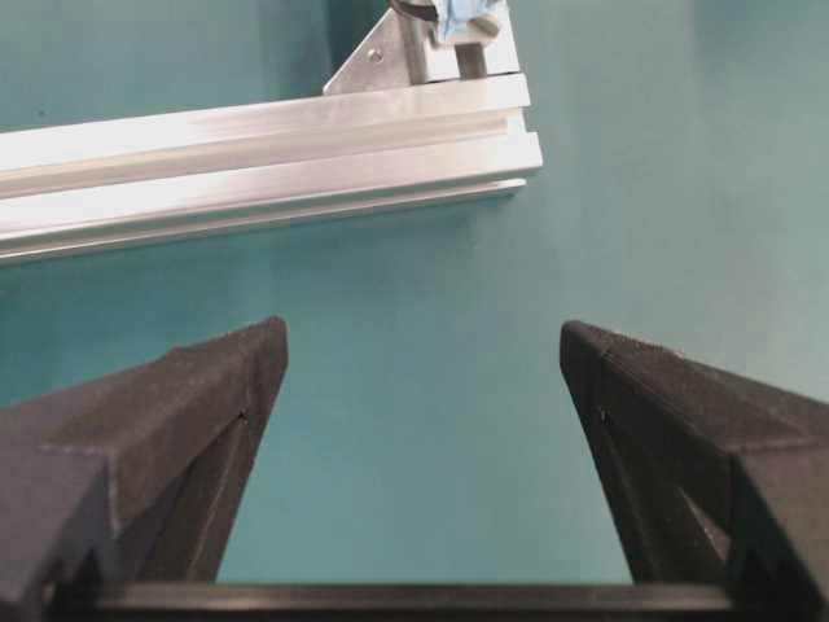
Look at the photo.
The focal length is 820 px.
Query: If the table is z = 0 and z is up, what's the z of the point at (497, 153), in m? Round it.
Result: 0.03 m.
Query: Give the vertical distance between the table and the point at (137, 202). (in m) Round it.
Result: 0.03 m.
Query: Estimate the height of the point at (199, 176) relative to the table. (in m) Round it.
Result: 0.03 m.
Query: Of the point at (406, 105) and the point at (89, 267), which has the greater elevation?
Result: The point at (406, 105).
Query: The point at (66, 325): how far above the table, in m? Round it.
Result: 0.00 m.
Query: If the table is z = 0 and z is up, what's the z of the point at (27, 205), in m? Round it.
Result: 0.03 m.
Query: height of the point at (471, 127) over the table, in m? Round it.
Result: 0.03 m.
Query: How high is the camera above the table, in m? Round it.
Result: 0.26 m.
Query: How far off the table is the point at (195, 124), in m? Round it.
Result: 0.03 m.
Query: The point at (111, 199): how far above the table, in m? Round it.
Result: 0.03 m.
